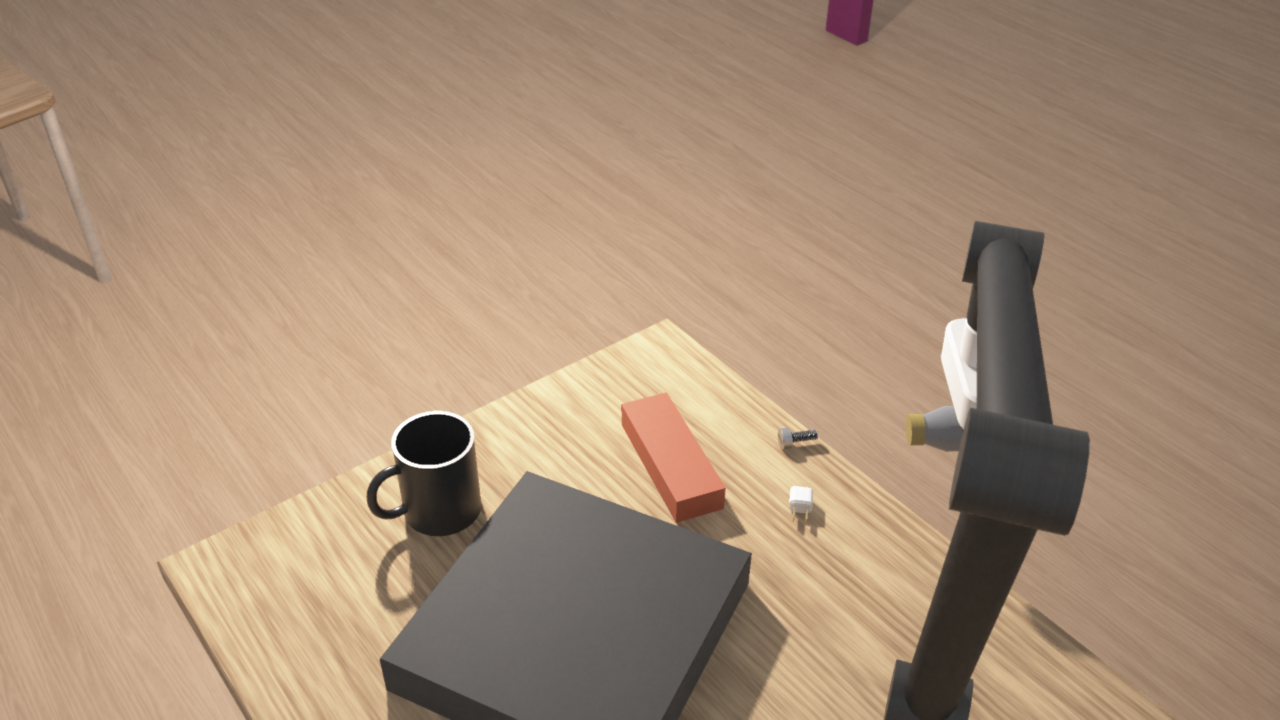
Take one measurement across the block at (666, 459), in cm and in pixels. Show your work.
True span ~ 6.1 cm
Edges: (647, 470), (697, 442)
Span in pixels = sqrt((697 - 647)**2 + (470 - 442)**2) = 57 px
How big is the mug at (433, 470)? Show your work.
True span ~ 11.8 cm
Edges: (413, 528), (454, 415)
Span in pixels = sqrt((454 - 413)**2 + (528 - 415)**2) = 120 px
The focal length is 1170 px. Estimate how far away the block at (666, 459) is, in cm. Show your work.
Depth = focal length * true span / span in pixels = 1170 * 6.1 / 57 = 125.2 cm
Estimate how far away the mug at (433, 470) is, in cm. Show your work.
Depth = focal length * true span / span in pixels = 1170 * 11.8 / 120 = 115.0 cm
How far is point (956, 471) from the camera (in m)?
0.588
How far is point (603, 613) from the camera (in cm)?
103.6
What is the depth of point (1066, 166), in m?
3.082
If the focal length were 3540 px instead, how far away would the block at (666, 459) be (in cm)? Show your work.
Depth = focal length * true span / span in pixels = 3540 * 6.1 / 57 = 378.8 cm
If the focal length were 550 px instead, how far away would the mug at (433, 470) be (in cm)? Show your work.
Depth = focal length * true span / span in pixels = 550 * 11.8 / 120 = 54.1 cm
